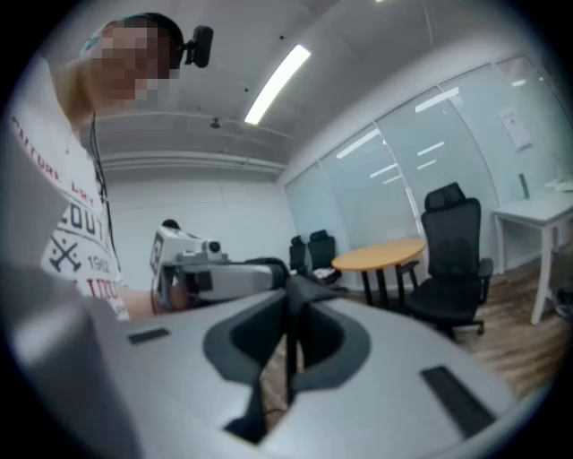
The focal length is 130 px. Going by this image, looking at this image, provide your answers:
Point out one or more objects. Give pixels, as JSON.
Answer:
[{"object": "thin dark strap", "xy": [291, 345]}, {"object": "chair", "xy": [452, 264]}]

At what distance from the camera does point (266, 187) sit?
114.58 inches

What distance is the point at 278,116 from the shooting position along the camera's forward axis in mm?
2320

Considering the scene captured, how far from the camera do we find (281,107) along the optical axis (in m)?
1.94

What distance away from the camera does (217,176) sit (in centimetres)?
243.0

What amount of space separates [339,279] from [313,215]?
122.3 cm

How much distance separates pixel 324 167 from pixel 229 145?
2.05 m

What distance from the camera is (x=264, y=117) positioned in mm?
2266

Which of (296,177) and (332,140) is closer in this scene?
(332,140)

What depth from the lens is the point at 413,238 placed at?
1.17m

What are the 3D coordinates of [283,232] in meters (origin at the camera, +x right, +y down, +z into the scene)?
(-0.104, 0.119, 2.786)

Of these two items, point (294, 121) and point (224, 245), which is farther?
point (294, 121)

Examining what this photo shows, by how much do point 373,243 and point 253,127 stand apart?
307.0 cm

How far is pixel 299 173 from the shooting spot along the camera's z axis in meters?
2.60

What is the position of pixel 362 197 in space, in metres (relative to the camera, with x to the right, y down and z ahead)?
(1.036, -0.411, 1.745)

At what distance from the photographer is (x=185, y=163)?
1.91m

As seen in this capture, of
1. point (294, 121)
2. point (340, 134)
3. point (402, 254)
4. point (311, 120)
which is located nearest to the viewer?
point (402, 254)

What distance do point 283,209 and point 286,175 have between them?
76.5 cm
